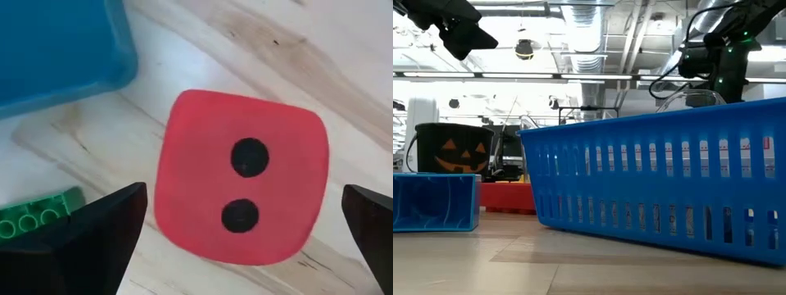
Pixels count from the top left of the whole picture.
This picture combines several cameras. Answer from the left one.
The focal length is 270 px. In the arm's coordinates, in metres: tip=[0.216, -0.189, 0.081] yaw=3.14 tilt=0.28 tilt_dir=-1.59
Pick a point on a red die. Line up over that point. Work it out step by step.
Red die: pixel (241, 177)
Going straight down, the gripper lands at: (244, 187)
Error right in the image ≈ -0.001 m
Error up in the image ≈ 0.004 m
Image right, in the arm's axes = (cos(yaw), sin(yaw)) = (cos(3.14), sin(3.14)) = (-1.000, 0.002)
Image up, in the arm's axes = (-sin(yaw), cos(yaw)) = (-0.002, -1.000)
Move = error right · image right + error up · image up = -0.001 · (-1.000, 0.002) + 0.004 · (-0.002, -1.000) = (0.001, -0.004) m
New position = tip + move = (0.216, -0.189) + (0.001, -0.004) = (0.217, -0.193) m
Length of the move = √(0.001² + (-0.004)²) = 0.004 m
Lined up already (within 0.02 m)? 0.004 < 0.02, so yes
